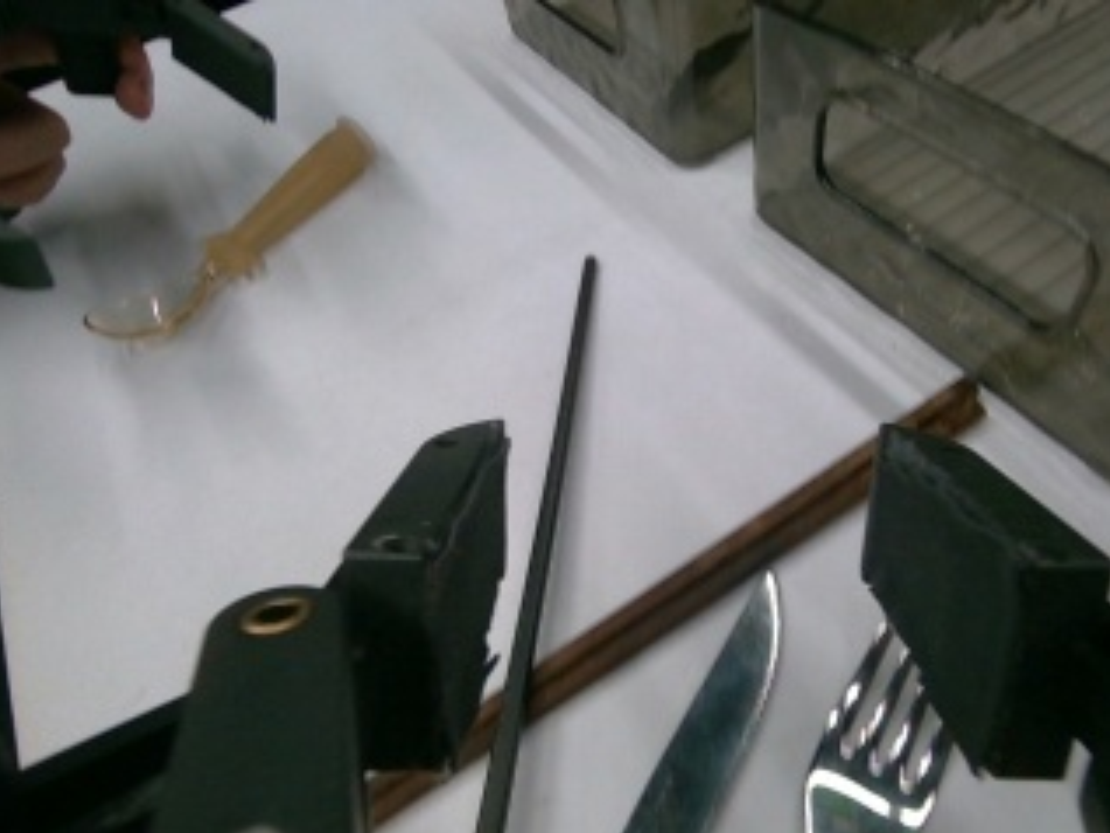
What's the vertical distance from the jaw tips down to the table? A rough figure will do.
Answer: 86 mm
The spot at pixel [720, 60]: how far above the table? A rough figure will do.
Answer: 39 mm
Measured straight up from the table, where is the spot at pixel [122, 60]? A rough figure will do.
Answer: 74 mm
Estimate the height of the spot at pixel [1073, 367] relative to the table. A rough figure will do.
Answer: 27 mm
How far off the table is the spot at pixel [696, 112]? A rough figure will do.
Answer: 23 mm
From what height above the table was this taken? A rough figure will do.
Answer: 182 mm
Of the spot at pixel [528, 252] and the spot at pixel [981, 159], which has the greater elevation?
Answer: the spot at pixel [981, 159]
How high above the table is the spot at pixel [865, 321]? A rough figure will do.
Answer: 0 mm
